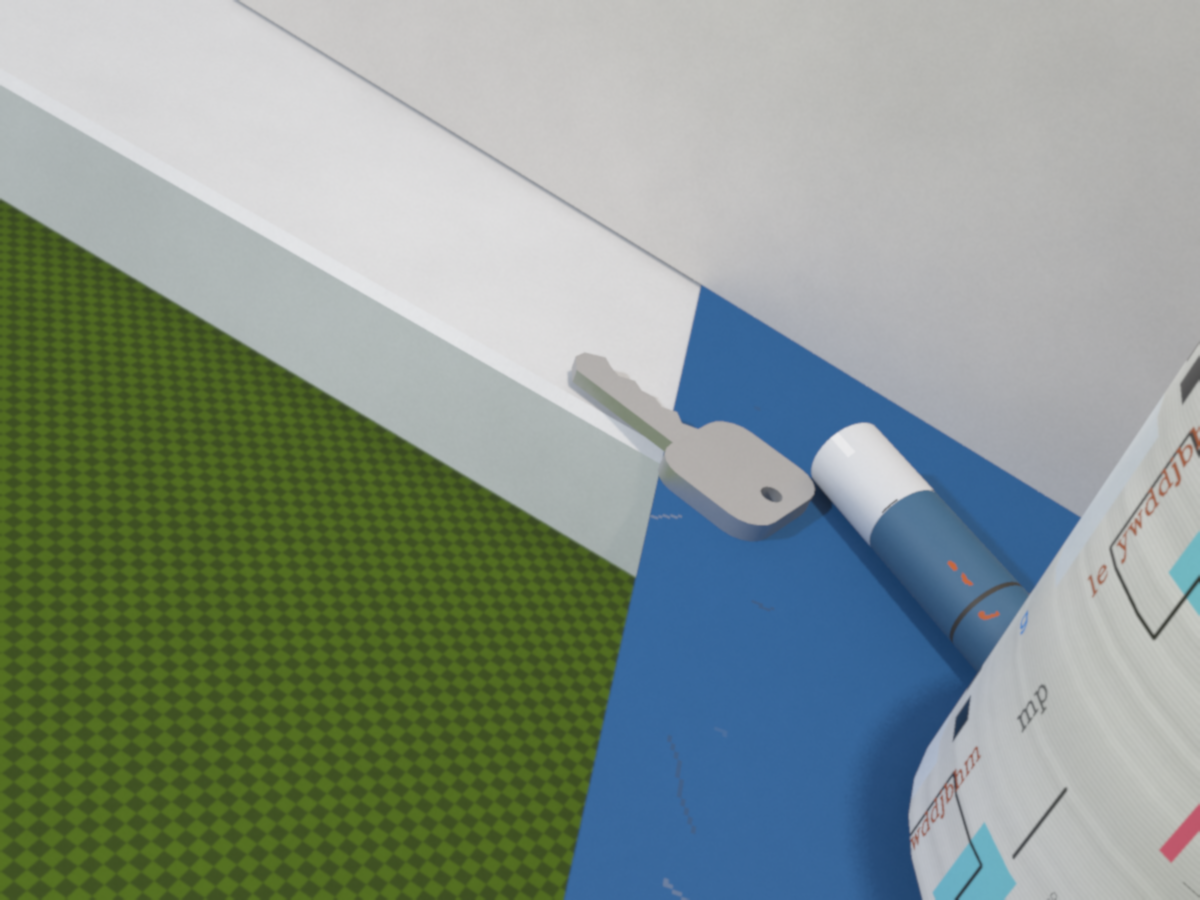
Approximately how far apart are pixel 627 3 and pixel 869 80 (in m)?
0.053

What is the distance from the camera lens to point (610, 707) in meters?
0.201

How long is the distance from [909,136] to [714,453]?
0.235ft

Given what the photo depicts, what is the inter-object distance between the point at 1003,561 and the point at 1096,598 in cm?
10.0

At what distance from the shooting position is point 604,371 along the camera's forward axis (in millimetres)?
261

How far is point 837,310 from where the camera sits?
289mm

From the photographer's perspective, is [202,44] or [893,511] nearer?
[893,511]

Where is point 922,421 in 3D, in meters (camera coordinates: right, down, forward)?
(0.064, -0.006, 0.288)

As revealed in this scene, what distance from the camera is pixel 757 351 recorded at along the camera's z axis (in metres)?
0.289

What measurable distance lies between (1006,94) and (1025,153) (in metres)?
0.011

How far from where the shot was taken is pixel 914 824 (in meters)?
0.191

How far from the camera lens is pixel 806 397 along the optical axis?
28.1 centimetres

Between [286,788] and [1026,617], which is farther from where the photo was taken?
[286,788]

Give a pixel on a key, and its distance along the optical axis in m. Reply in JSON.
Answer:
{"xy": [706, 458], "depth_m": 0.248}

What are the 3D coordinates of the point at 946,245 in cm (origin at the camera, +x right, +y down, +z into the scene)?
(6.5, -3.8, 27.2)

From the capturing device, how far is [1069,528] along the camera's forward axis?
0.273 m

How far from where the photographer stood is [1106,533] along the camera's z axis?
0.162m

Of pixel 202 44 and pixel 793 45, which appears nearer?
pixel 793 45
